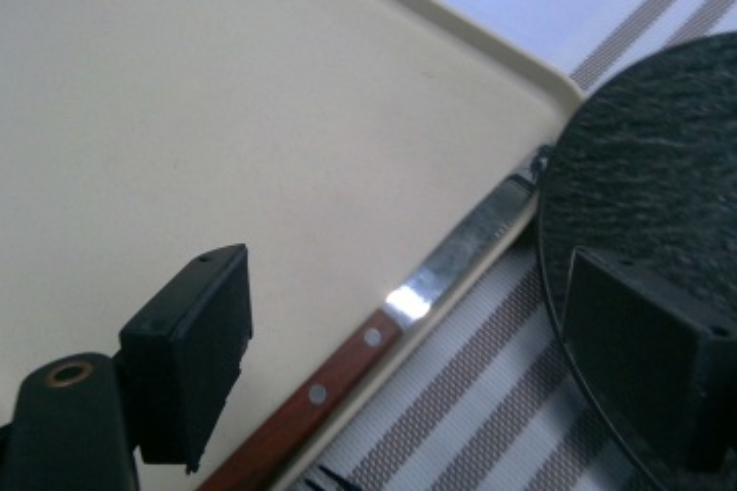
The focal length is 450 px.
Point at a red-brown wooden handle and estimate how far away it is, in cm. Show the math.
Position in the image: (252, 465)
Endpoints: (289, 397), (318, 426)
Size in pixels = sqrt((318 - 289)**2 + (426 - 397)**2) = 41 px
True size ~ 1.5 cm
Depth = focal length * true size / size in pixels = 450 * 1.5 / 41 = 16.5 cm
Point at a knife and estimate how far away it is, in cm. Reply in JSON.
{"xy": [498, 219], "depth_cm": 18.1}
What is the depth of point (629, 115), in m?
0.18
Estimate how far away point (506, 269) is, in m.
0.18
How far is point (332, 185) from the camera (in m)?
0.20
